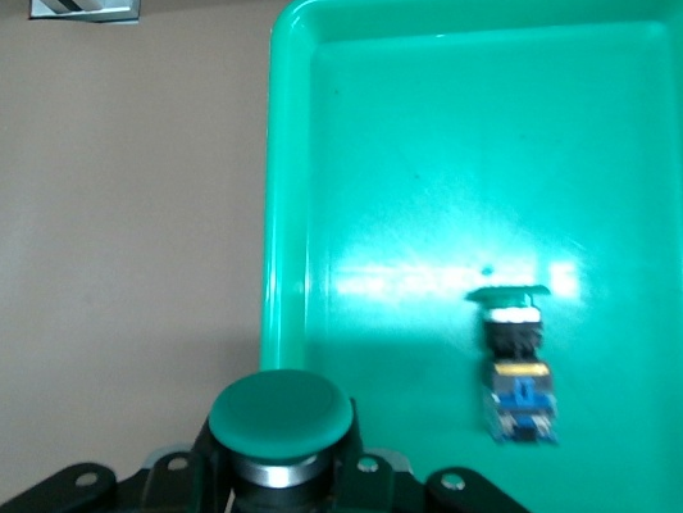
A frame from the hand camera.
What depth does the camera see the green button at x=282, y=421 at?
Approximately 126 mm.
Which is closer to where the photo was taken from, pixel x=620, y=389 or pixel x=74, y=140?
Pixel x=620, y=389.
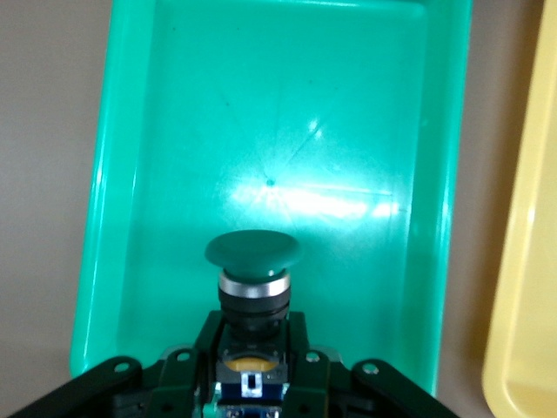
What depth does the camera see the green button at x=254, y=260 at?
Approximately 127 mm.
